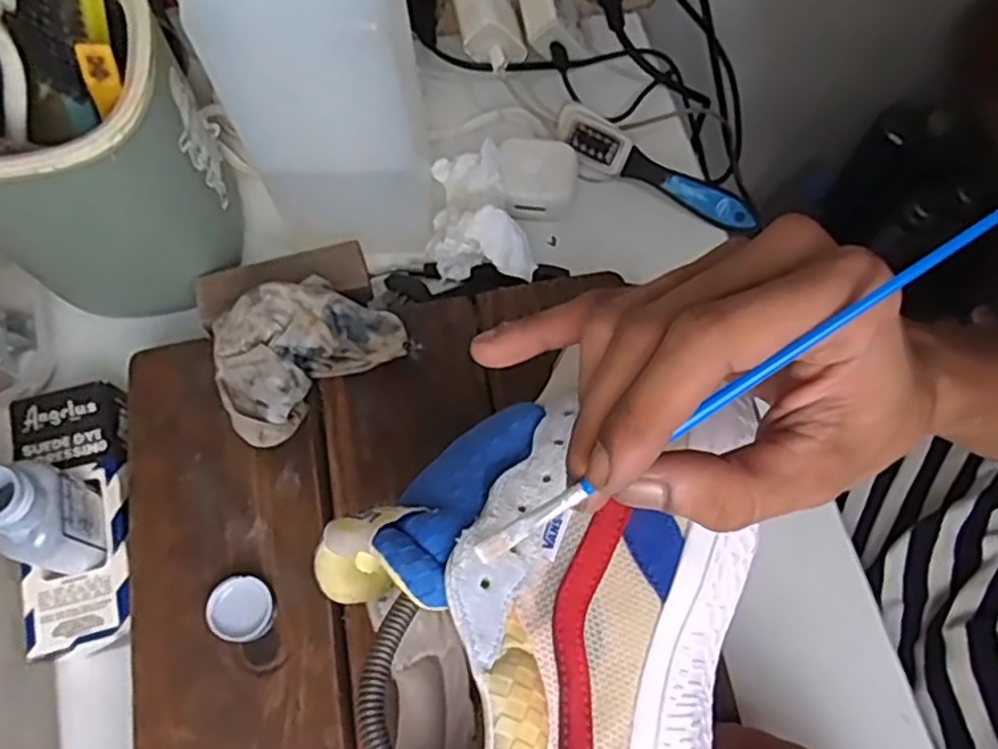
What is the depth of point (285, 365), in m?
0.372
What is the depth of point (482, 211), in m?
0.426
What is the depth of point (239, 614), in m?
0.355
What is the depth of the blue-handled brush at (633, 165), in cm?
48.9
